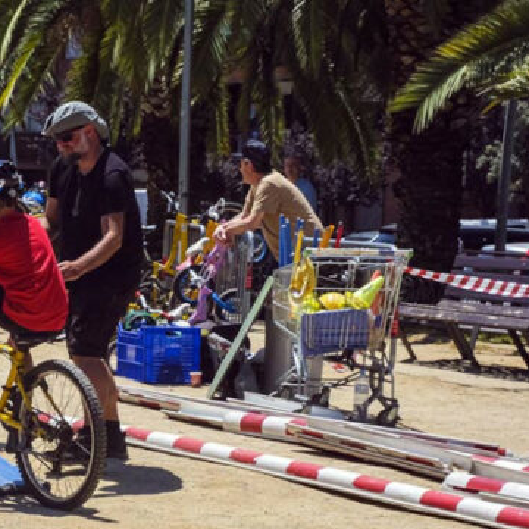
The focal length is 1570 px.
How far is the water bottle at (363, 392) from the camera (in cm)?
946.1
